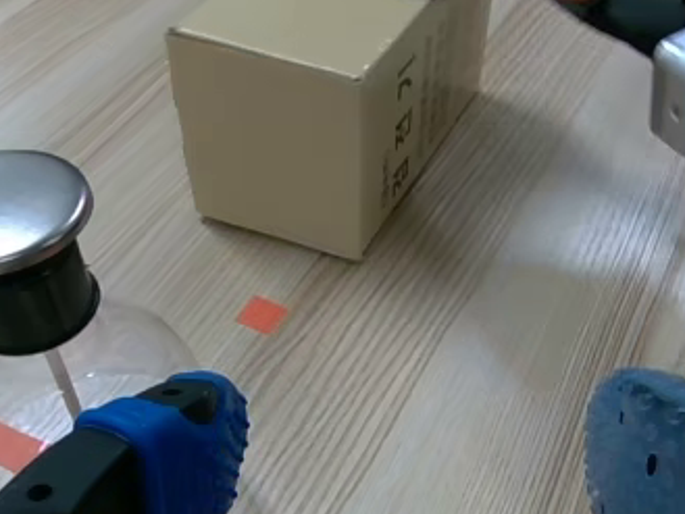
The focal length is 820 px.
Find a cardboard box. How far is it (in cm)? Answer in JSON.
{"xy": [319, 86], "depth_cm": 34.5}
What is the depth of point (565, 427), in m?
0.349
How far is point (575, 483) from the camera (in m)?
0.332
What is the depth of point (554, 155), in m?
0.465
